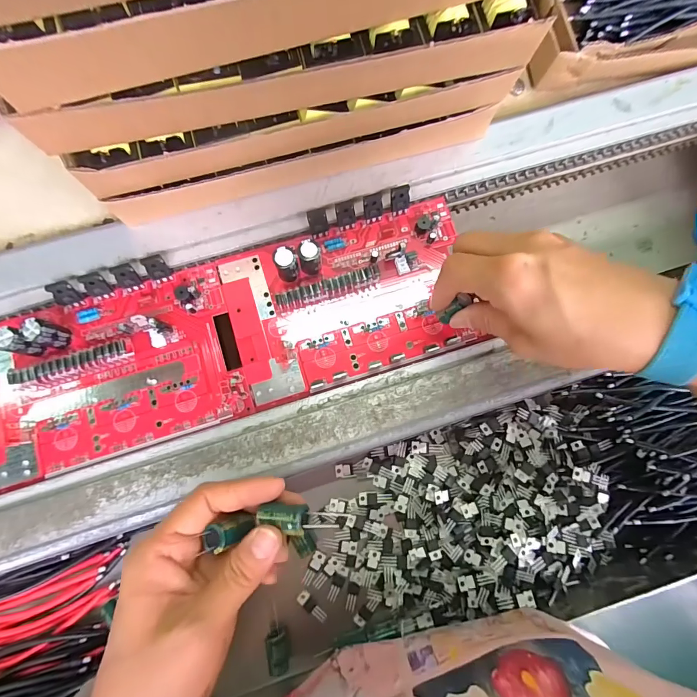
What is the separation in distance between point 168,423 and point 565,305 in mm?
275

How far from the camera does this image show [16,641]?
0.970 ft

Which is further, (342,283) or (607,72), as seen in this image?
(607,72)

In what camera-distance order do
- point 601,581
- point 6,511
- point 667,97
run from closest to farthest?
point 6,511 → point 601,581 → point 667,97

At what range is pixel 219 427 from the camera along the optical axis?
0.937 ft

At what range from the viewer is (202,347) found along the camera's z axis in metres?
0.298

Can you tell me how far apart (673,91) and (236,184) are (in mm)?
396

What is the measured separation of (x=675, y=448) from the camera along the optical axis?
31.6 cm

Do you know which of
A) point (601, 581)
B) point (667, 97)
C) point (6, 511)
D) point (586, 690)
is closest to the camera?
point (586, 690)

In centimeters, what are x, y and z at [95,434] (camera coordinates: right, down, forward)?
(-19.0, 6.4, 28.4)

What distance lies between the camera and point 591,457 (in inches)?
12.49

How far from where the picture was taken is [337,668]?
0.227m

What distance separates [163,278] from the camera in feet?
1.005

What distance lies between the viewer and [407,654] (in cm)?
21.4

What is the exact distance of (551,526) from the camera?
29.7 cm

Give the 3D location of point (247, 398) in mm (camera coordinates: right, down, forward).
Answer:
(-78, 39, 293)

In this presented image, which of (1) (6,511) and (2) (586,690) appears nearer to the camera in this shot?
(2) (586,690)

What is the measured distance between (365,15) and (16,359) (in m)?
0.339

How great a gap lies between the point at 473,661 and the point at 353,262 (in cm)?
26.8

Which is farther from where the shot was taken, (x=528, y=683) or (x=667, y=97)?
(x=667, y=97)

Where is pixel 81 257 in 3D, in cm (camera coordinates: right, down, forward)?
(-21.0, -7.2, 29.9)

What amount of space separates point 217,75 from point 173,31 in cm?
3.5

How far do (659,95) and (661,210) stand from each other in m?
0.153
